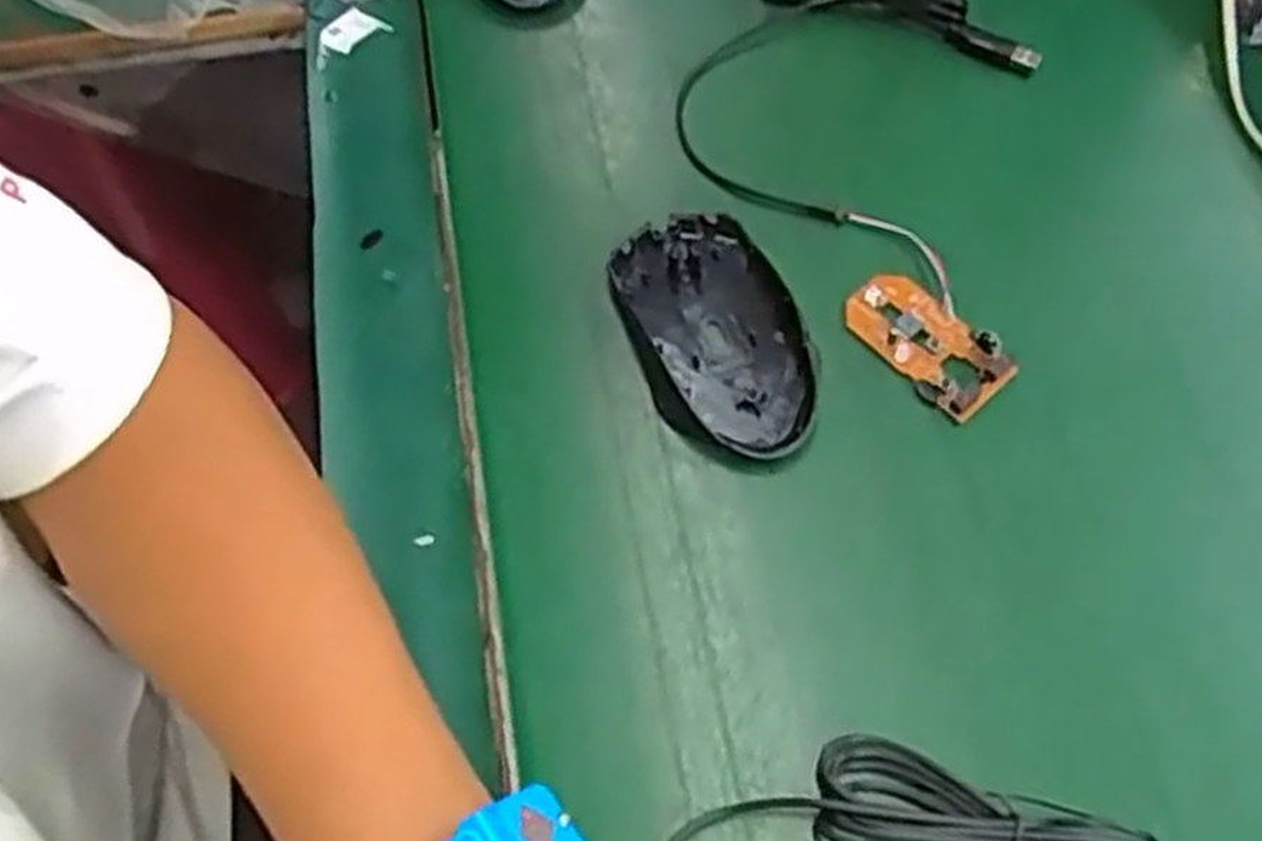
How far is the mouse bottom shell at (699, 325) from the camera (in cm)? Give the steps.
Edge pixels: (669, 219), (773, 466)
Physical size ≈ 10.7 cm
Size in pixels = √((773 - 669)² + (466 - 219)²) = 268 px
Focal length ≈ 1150 px
Distance = focal length × physical size / size in pixels = 1150 × 10.7 / 268 = 45.9 cm
